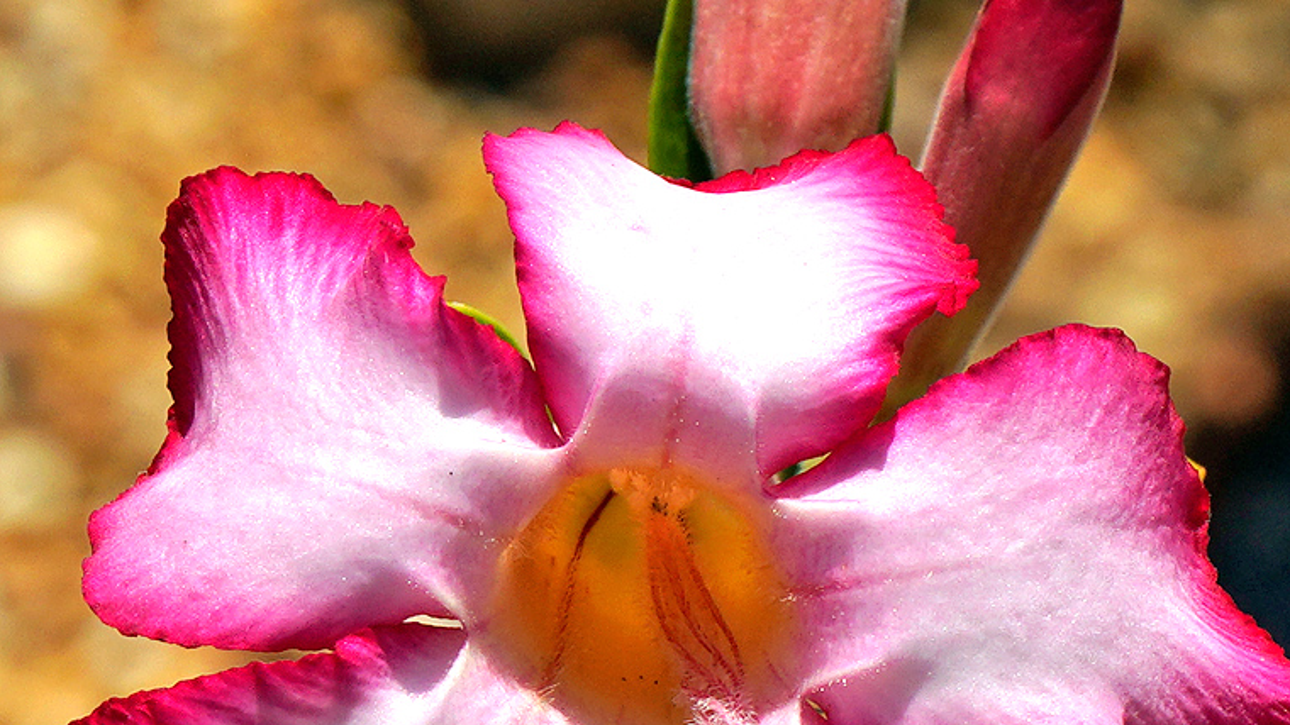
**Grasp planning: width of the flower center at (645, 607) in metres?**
0.014

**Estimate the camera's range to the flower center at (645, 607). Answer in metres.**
0.152

